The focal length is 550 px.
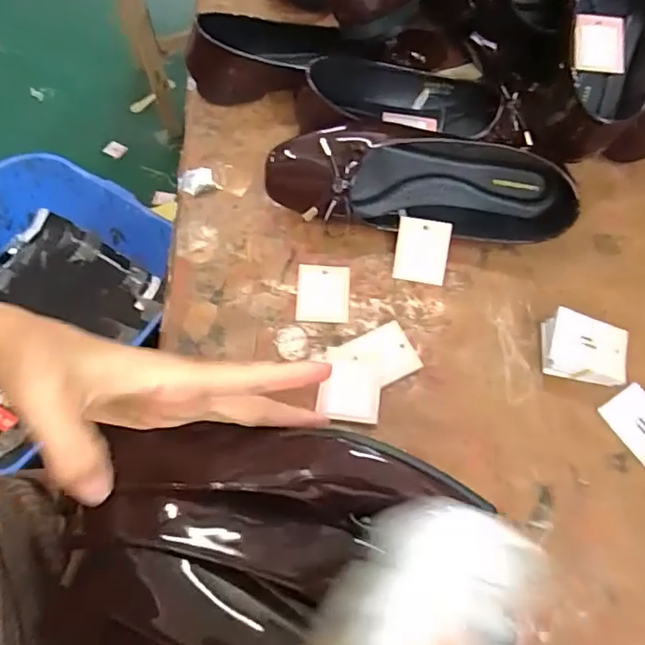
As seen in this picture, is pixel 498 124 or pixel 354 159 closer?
pixel 354 159

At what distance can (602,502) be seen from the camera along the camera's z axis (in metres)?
0.361

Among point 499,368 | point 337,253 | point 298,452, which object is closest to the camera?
point 298,452

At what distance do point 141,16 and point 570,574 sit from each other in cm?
128.8

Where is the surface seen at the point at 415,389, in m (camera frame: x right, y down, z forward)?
(0.067, 0.047, 0.393)

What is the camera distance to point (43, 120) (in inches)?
58.95

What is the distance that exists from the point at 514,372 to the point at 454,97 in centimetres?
26.5

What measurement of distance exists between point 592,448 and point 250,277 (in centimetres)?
27.7

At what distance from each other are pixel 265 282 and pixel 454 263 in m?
0.152

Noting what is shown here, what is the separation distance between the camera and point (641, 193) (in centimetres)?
46.9

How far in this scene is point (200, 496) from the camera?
0.979 ft

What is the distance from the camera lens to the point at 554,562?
346 mm

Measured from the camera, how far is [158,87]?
1.342 metres

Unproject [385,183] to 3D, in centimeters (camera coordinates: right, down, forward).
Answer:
(5.3, -11.6, 44.4)

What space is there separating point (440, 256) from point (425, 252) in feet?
0.042

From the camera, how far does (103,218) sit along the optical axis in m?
1.182

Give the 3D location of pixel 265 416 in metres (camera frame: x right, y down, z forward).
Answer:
(-0.031, 0.051, 0.310)

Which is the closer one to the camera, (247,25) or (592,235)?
(592,235)

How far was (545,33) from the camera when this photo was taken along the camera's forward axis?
18.01 inches

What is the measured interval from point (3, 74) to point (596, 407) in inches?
69.81

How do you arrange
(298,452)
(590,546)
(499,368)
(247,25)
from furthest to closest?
1. (247,25)
2. (499,368)
3. (590,546)
4. (298,452)

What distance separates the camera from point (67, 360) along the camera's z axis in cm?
25.1
